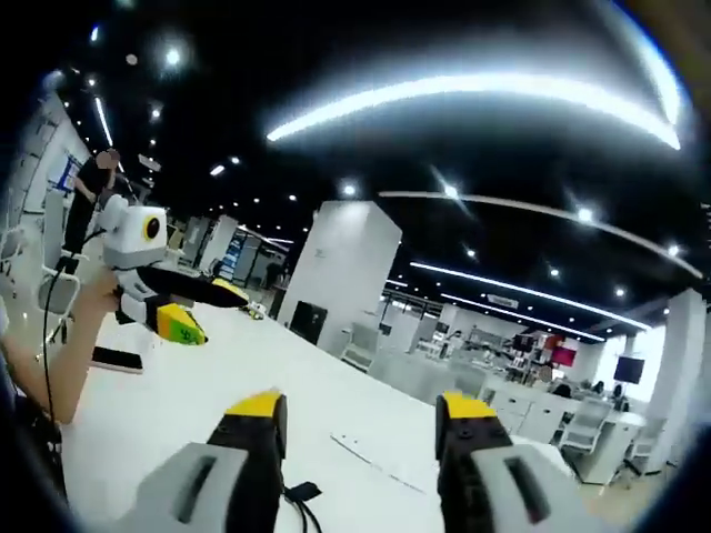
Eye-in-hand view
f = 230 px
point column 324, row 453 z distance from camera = 0.39 m.
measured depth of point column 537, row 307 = 4.76 m.
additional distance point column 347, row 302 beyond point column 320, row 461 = 2.78 m.
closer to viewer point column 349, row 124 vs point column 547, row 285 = Point column 349, row 124.
